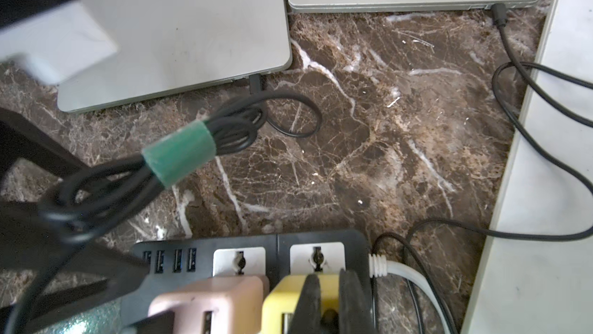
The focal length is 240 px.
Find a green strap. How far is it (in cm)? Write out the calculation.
Position in the image: (180, 153)
Opposite edges: (170, 134), (192, 171)
Size in pixels = √((192 - 170)² + (171 - 134)²) = 43 px
Real size ≈ 1.3 cm
Depth = focal length × real size / size in pixels = 240 × 1.3 / 43 = 7.3 cm
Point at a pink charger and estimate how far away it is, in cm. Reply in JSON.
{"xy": [209, 314], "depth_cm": 10.4}
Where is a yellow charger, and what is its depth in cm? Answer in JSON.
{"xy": [282, 303], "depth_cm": 9.8}
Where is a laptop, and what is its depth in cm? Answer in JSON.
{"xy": [183, 19], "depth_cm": 21.5}
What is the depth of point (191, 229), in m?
0.187
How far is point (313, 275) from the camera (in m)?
0.091
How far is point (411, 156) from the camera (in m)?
0.183
